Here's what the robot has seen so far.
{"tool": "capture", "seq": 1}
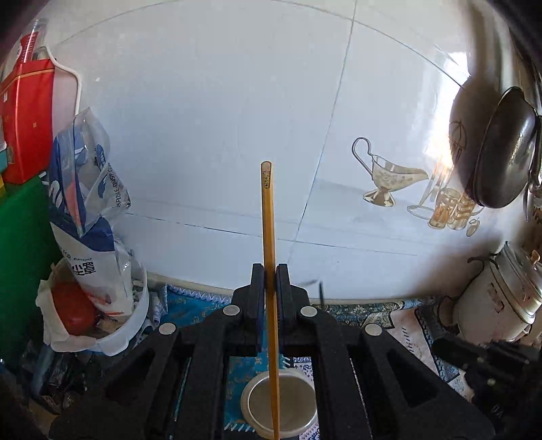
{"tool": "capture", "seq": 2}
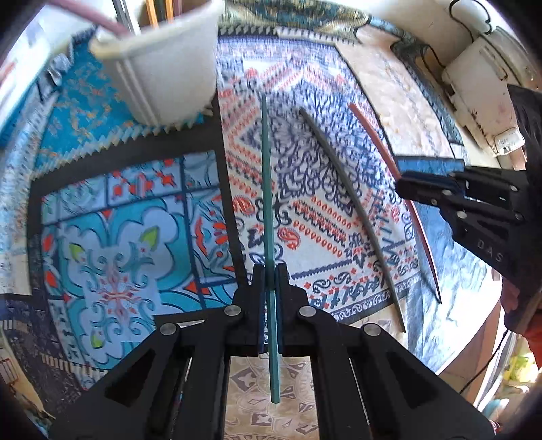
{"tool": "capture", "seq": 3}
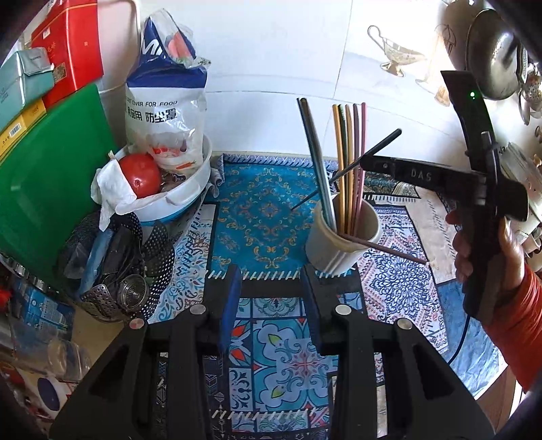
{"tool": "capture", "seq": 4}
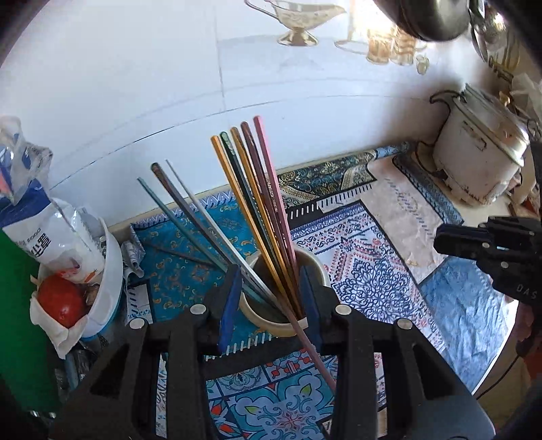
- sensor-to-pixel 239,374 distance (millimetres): 214
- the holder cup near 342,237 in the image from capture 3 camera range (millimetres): 240
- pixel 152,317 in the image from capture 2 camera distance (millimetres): 119
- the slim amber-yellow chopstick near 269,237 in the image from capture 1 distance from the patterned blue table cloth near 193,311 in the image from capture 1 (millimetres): 301
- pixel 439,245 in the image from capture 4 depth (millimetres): 133
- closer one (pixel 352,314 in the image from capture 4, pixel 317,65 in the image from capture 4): pixel 352,314 in the image from capture 4
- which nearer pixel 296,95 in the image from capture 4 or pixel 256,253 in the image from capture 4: pixel 256,253 in the image from capture 4
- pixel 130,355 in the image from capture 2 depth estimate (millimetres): 49
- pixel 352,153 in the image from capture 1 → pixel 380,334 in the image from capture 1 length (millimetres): 208
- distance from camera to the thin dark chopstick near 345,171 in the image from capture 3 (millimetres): 253
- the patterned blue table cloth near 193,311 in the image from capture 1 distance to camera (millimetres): 338
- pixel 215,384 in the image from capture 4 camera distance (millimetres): 204
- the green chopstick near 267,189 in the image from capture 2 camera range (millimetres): 141
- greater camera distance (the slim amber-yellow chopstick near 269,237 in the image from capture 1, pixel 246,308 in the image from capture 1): slim amber-yellow chopstick near 269,237 in the image from capture 1
